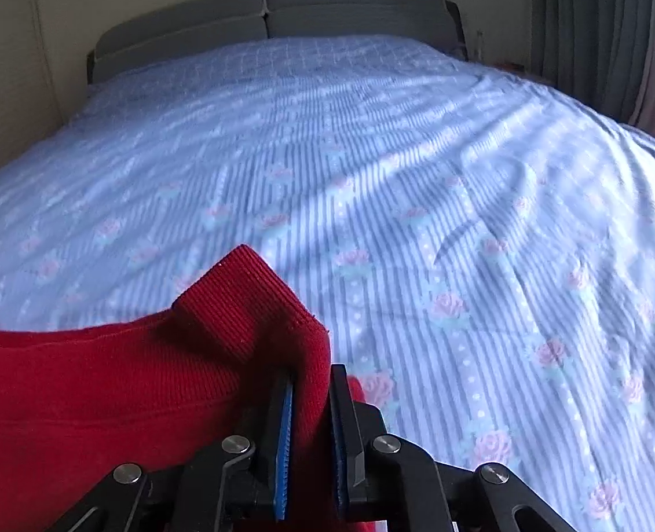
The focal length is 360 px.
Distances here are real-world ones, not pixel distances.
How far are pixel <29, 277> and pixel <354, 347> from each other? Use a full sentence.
The actual distance between pixel <29, 277> and pixel <354, 347> is close to 282 mm.
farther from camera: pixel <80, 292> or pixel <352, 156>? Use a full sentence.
For pixel <80, 292> versus pixel <352, 156>, the deeper object is pixel <352, 156>.
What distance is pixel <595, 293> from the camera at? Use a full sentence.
The distance between the camera and pixel <595, 293> comes out to 191 mm.
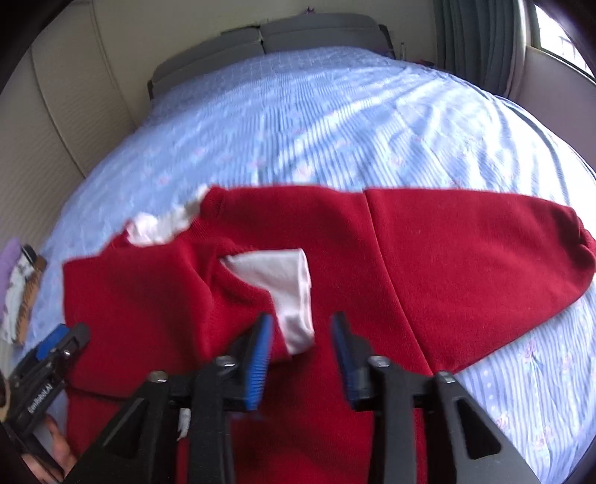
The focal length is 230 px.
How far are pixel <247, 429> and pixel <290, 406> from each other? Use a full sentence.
The actual distance between pixel <247, 429> and pixel <290, 406> is close to 33 mm.
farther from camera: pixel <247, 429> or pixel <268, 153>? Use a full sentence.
For pixel <247, 429> versus pixel <268, 153>, the deeper object is pixel <268, 153>.
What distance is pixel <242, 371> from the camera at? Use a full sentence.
The distance between the camera and pixel <242, 371> comes out to 71 mm.
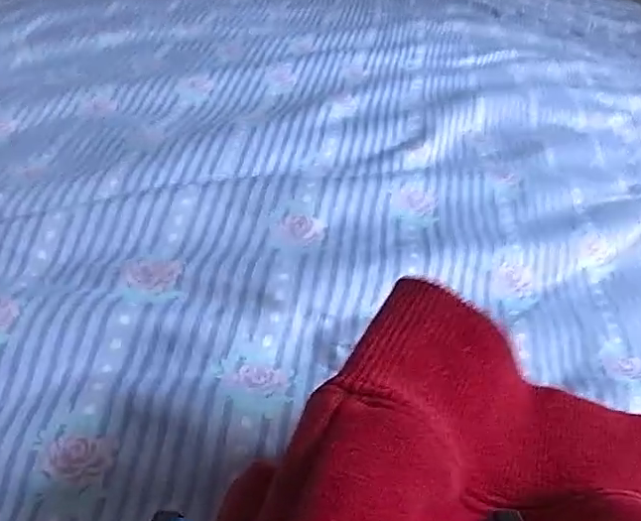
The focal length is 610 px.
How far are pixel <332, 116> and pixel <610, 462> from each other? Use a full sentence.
The actual distance between pixel <332, 116> and pixel <610, 462> is close to 287 mm.
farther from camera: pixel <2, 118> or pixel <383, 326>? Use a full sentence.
For pixel <2, 118> versus pixel <383, 326>, the deeper object is pixel <2, 118>.
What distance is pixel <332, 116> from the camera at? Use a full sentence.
The distance between the camera and pixel <332, 116> comes out to 388 mm.
